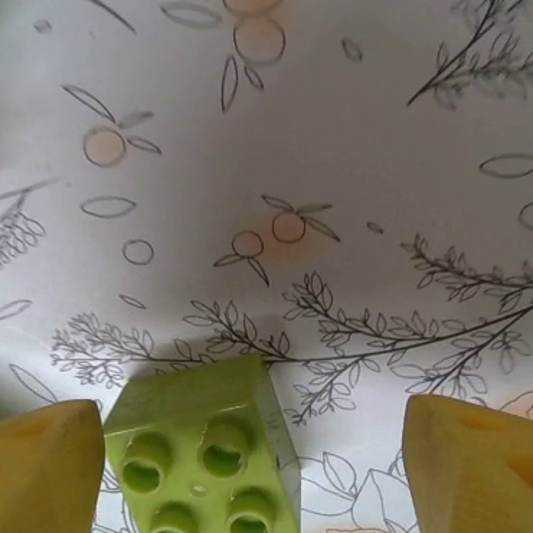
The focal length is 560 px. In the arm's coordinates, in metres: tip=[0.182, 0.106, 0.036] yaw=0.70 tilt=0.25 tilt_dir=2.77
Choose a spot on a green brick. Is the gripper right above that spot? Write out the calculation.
Green brick: at (202, 454)
Spot straight below the gripper: (261, 377)
Error right in the picture ≈ -0.010 m
Error up in the picture ≈ -0.011 m
Picture right, in the arm's axes = (cos(yaw), sin(yaw)) = (cos(0.70), sin(0.70)) = (0.765, 0.644)
Picture up, in the arm's axes = (-sin(yaw), cos(yaw)) = (-0.644, 0.765)
Move = error right × picture right + error up × picture up = -0.010 × (0.765, 0.644) + (-0.011) × (-0.644, 0.765) = (-0.001, -0.015) m
Target = tip + move = (0.182, 0.106) + (-0.001, -0.015) = (0.181, 0.091) m
Length of the move = √((-0.001)² + (-0.015)²) = 0.015 m
Lined up (within 0.02 m)? 0.015 < 0.02, so yes
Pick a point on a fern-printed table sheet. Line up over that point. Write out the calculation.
Fern-printed table sheet: at (355, 123)
Spot straight below the gripper: (261, 377)
Error right in the picture ≈ 0.017 m
Error up in the picture ≈ 0.048 m
Picture right, in the arm's axes = (cos(yaw), sin(yaw)) = (cos(0.70), sin(0.70)) = (0.765, 0.644)
Picture up, in the arm's axes = (-sin(yaw), cos(yaw)) = (-0.644, 0.765)
Move = error right × picture right + error up × picture up = 0.017 × (0.765, 0.644) + 0.048 × (-0.644, 0.765) = (-0.018, 0.048) m
Target = tip + move = (0.182, 0.106) + (-0.018, 0.048) = (0.164, 0.154) m
Length of the move = √((-0.018)² + 0.048²) = 0.051 m
Lined up already (within 0.02 m)? 0.051 ≥ 0.02, so no
